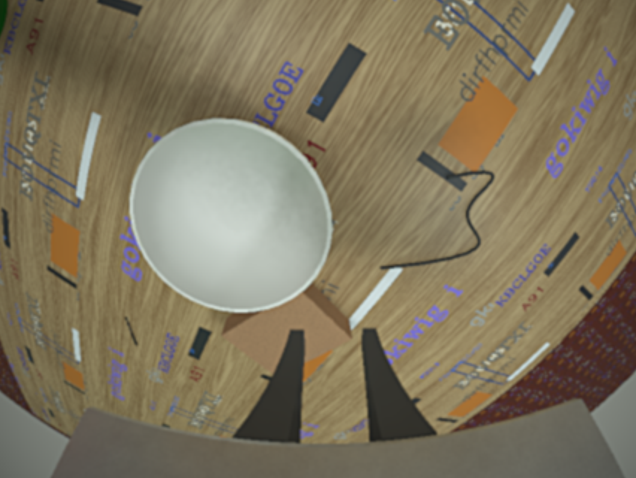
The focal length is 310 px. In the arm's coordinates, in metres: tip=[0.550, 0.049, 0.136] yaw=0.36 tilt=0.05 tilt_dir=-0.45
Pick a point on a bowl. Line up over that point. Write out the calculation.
Bowl: at (230, 215)
Going straight down, the gripper lands at: (324, 203)
Error right in the image ≈ -0.089 m
Error up in the image ≈ -0.031 m
Image right, in the arm's axes = (cos(yaw), sin(yaw)) = (cos(0.36), sin(0.36)) = (0.936, 0.352)
Image up, in the arm's axes = (-sin(yaw), cos(yaw)) = (-0.352, 0.936)
Move = error right * image right + error up * image up = -0.089 * (0.936, 0.352) + (-0.031) * (-0.352, 0.936) = (-0.072, -0.060) m
Goal = tip + move = (0.550, 0.049) + (-0.072, -0.060) = (0.478, -0.011) m
Distance to move = sqrt((-0.072)^2 + (-0.060)^2) = 0.094 m
Lined up before the move (within 0.02 m)? 0.094 >= 0.02, so no
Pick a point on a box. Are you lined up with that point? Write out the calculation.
Box: at (276, 321)
Going straight down, the gripper lands at: (324, 203)
Error right in the image ≈ -0.052 m
Error up in the image ≈ -0.139 m
Image right, in the arm's axes = (cos(yaw), sin(yaw)) = (cos(0.36), sin(0.36)) = (0.936, 0.352)
Image up, in the arm's axes = (-sin(yaw), cos(yaw)) = (-0.352, 0.936)
Move = error right * image right + error up * image up = -0.052 * (0.936, 0.352) + (-0.139) * (-0.352, 0.936) = (0.000, -0.148) m
Goal = tip + move = (0.550, 0.049) + (0.000, -0.148) = (0.550, -0.099) m
Distance to move = sqrt(0.000^2 + (-0.148)^2) = 0.148 m
Lined up (within 0.02 m)? 0.148 >= 0.02, so no
